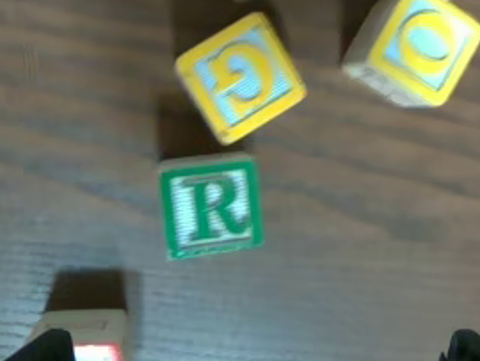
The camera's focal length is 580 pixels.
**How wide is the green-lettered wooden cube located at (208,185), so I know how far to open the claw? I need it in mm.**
29

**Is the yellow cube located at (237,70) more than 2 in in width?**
no

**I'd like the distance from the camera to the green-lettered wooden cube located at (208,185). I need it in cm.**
17.6

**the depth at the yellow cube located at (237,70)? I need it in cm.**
17.4

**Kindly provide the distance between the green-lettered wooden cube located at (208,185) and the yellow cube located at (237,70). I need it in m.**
0.036

